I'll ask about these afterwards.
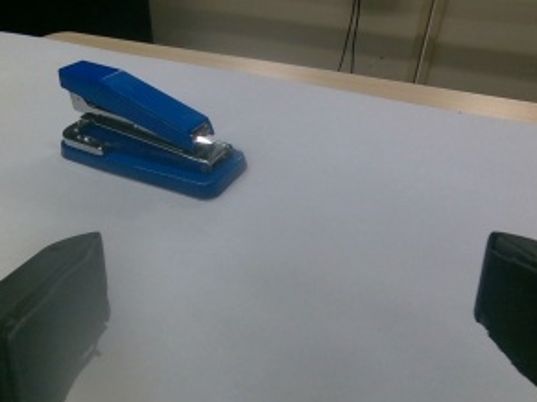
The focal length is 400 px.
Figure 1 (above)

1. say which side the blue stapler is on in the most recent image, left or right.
left
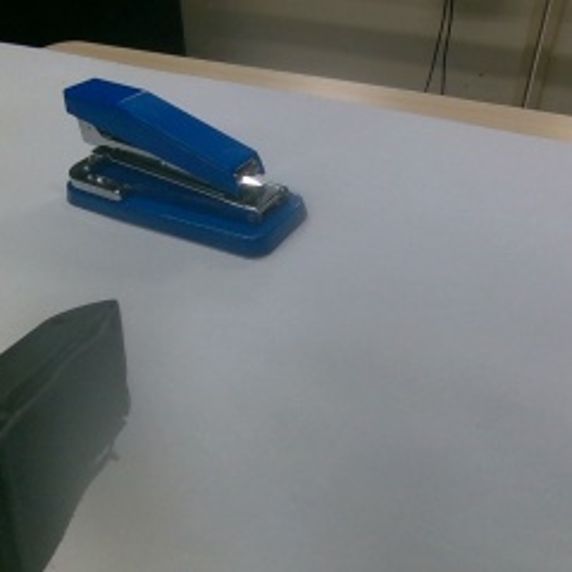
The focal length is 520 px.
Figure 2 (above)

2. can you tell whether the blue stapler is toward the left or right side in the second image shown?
left
